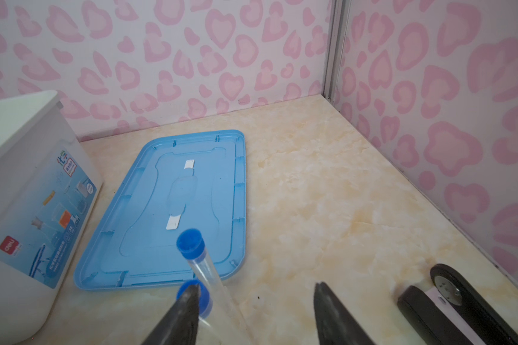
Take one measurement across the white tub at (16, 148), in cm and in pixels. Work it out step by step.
Real size ≈ 33.1 cm
Edges: (36, 93), (36, 332)
Size in pixels = 332 - 93 = 239 px
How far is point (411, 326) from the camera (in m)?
0.218
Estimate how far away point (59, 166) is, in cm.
31.2
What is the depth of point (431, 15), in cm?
32.5
